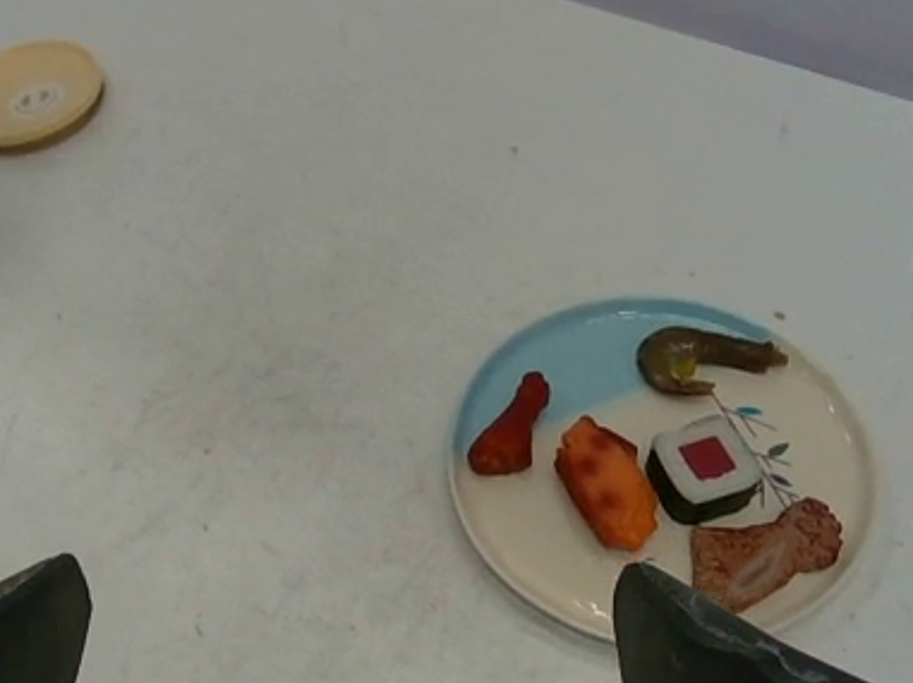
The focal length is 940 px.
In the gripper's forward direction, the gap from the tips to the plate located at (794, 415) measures 24.7 centimetres.
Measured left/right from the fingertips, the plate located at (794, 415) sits 21.3 centimetres to the right.
